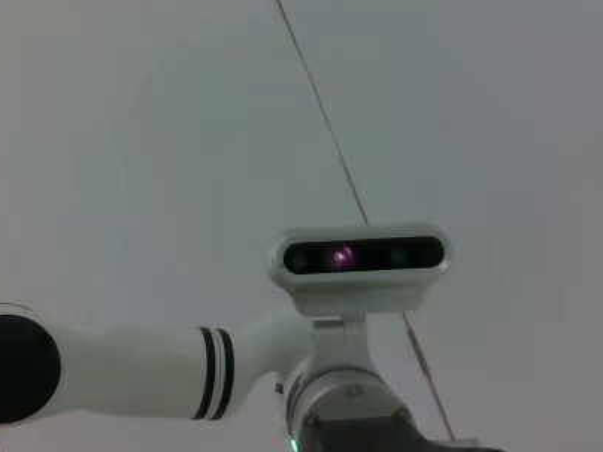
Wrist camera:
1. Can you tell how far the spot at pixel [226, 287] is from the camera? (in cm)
82.8 centimetres or so.
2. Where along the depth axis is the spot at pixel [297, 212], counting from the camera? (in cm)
About 83.3 centimetres.
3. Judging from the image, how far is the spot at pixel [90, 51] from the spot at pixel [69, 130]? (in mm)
Somewhere around 77 millimetres.
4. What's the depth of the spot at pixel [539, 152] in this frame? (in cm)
Around 83.6 centimetres.
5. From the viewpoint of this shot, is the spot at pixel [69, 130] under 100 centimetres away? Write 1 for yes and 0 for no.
1
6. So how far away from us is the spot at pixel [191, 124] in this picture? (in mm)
About 834 millimetres from the camera.
